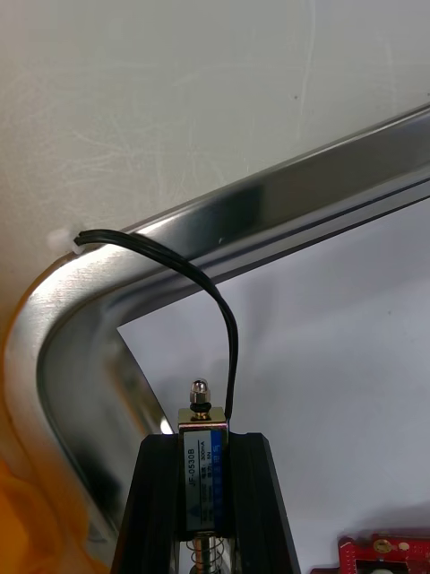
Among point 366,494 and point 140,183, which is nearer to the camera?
point 140,183

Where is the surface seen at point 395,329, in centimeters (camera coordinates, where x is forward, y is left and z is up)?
(11.2, -6.1, -1.6)

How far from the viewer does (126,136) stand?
4.04 inches

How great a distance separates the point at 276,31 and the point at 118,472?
14.0cm

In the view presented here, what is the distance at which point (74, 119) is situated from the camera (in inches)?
4.02

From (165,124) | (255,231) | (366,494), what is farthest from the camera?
(366,494)

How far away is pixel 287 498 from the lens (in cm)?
12.7

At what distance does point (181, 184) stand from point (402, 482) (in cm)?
12.8

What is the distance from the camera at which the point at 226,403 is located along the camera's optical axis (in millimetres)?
117

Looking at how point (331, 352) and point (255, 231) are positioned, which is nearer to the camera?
point (255, 231)

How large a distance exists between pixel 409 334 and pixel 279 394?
0.046m

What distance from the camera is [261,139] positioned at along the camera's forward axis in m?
0.102

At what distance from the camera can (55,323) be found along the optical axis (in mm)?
88

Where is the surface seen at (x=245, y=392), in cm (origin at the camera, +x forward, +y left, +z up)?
(11.8, -1.3, -3.8)

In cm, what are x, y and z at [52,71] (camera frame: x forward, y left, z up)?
(9.9, 4.4, 5.9)

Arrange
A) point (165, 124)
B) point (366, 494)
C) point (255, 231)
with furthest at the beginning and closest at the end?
1. point (366, 494)
2. point (165, 124)
3. point (255, 231)

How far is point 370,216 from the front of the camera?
10.5 centimetres

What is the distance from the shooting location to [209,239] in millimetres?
80

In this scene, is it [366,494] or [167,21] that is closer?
[167,21]

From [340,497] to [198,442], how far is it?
0.070m

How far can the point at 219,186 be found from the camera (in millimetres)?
105

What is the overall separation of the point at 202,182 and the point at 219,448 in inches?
2.94
